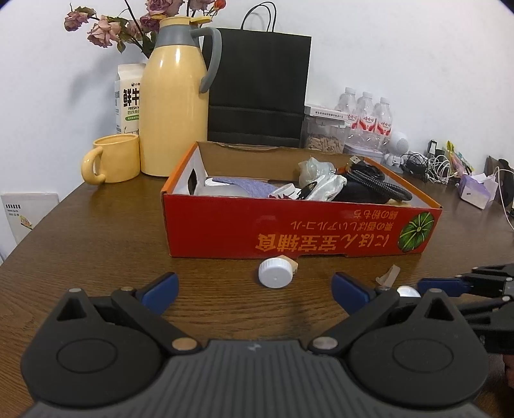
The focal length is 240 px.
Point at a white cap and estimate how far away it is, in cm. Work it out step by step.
Pixel: (275, 272)
Opposite edges: (258, 272), (292, 272)
Size in the image = 292 - 258 = 34 px
Actual size ≈ 2.9 cm
Depth = focal length * actual size / size in the image = 240 * 2.9 / 34 = 20.5 cm
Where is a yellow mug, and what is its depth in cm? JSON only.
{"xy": [113, 157], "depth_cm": 37.1}
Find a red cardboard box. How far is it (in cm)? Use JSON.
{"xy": [204, 227], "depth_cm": 21.7}
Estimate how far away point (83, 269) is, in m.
0.197
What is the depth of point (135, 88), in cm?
41.7
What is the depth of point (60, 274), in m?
0.183
